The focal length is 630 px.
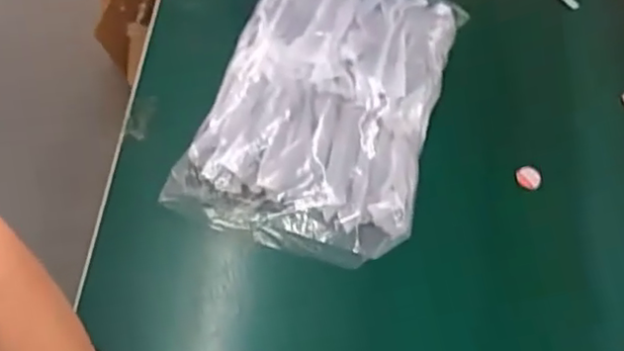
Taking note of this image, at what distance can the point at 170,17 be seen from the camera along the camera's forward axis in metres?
0.713

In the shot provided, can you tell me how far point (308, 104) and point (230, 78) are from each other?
7.9 centimetres

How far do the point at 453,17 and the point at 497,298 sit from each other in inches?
12.20

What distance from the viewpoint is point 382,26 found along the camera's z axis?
25.84 inches

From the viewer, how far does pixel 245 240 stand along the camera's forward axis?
590 mm

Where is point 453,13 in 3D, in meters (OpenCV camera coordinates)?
(0.147, -0.170, 0.709)

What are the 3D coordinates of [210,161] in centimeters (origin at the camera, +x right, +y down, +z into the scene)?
(-9.5, -1.2, 58.1)

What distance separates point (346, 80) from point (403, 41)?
0.077 m

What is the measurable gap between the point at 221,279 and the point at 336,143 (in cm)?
17.4

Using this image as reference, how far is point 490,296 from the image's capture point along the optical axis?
73.1 centimetres

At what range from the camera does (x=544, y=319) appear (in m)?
0.703

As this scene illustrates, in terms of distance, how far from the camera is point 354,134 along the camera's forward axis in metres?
0.627

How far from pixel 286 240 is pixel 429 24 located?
265 mm

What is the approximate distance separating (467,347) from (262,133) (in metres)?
0.340

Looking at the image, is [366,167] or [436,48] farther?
[436,48]

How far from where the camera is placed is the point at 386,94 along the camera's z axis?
0.615m

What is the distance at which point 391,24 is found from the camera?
659 millimetres

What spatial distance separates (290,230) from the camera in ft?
1.831

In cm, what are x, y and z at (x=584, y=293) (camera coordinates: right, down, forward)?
(28.7, 12.7, 69.7)
